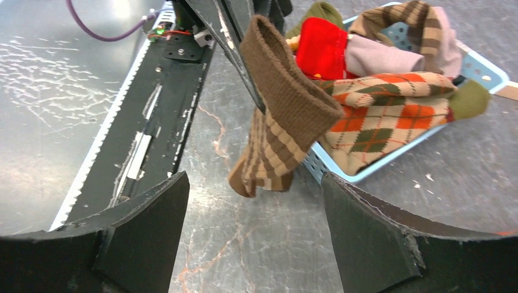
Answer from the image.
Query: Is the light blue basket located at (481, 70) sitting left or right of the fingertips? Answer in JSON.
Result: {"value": "right"}
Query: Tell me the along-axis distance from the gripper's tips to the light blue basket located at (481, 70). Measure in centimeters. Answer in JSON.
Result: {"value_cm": 23.3}
